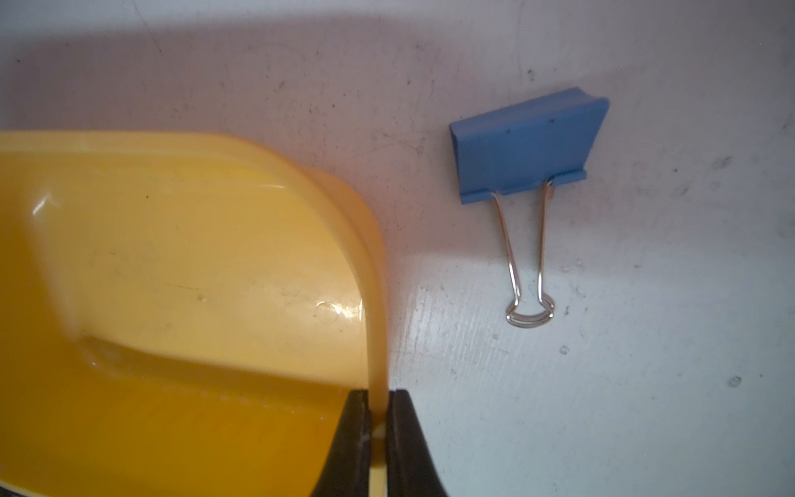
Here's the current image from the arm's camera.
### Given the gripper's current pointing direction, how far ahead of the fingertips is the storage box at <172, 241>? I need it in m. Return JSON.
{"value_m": 0.078}

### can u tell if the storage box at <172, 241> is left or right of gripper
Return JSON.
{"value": "left"}

